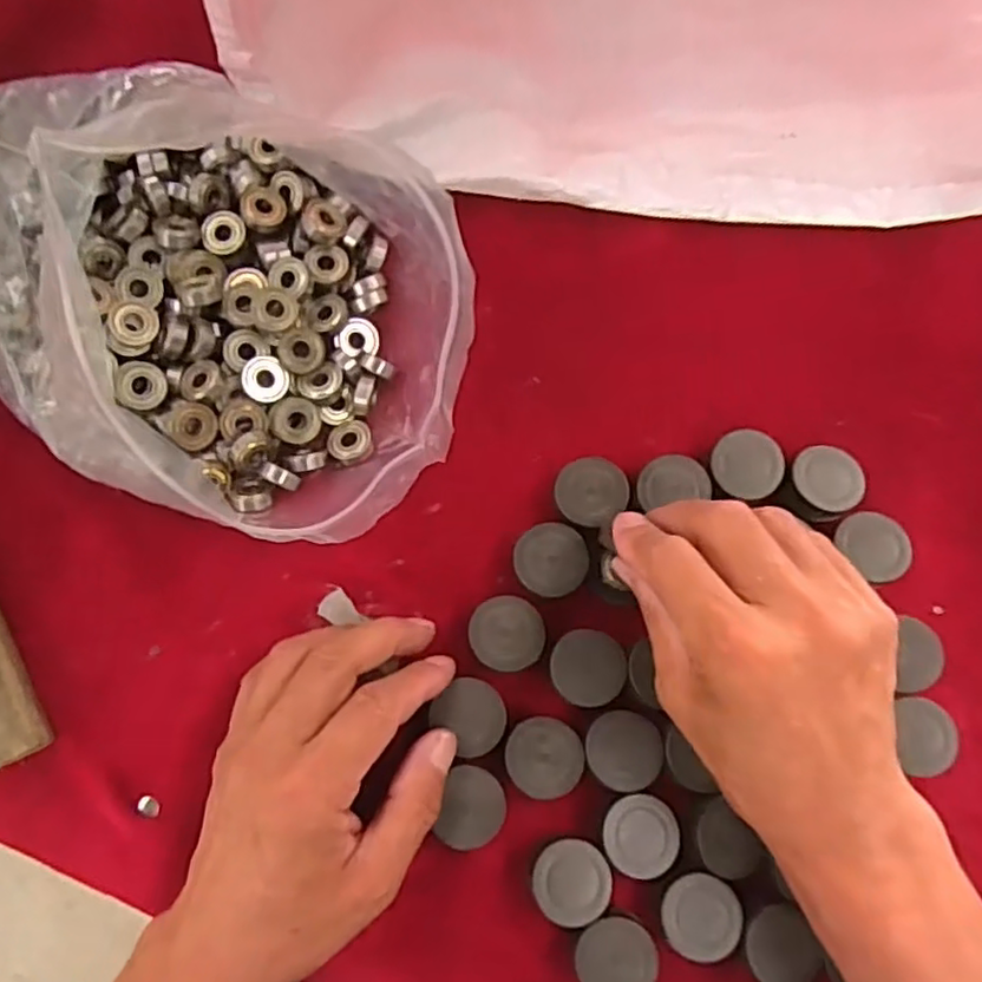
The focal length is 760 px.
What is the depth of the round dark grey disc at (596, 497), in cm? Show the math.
Edge pixels: (552, 494), (631, 494)
Actual size ≈ 3.7 cm
Size in the image = 631 - 552 = 79 px
Depth = focal length · actual size / size in the image = 760 · 3.7 / 79 = 35.6 cm
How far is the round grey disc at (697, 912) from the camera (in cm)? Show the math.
Edge pixels: (701, 872), (701, 963)
Actual size ≈ 3.8 cm
Size in the image = 963 - 872 = 91 px
Depth = focal length · actual size / size in the image = 760 · 3.8 / 91 = 31.7 cm
